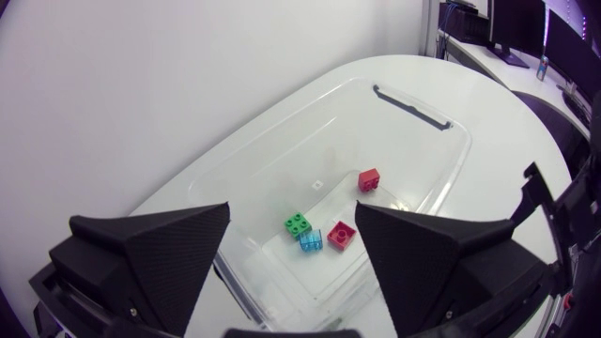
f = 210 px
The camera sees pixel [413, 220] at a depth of 6.1 centimetres.
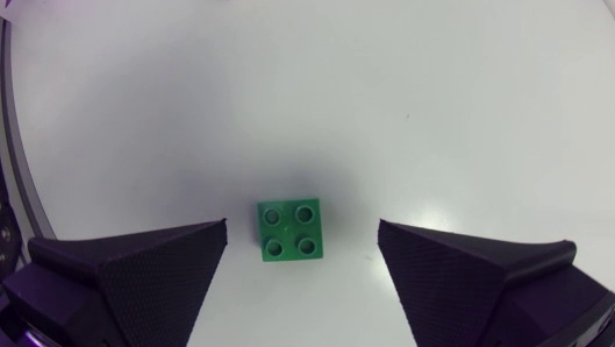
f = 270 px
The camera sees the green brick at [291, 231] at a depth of 13.2 centimetres.
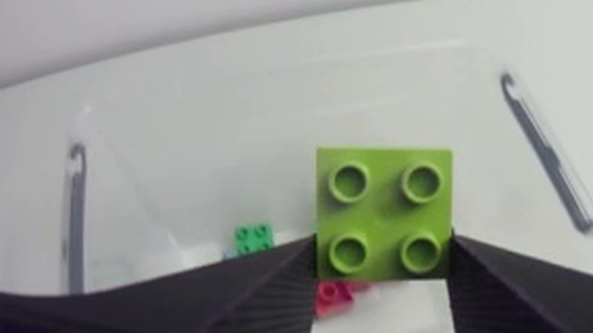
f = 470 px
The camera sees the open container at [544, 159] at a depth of 25.6 centimetres.
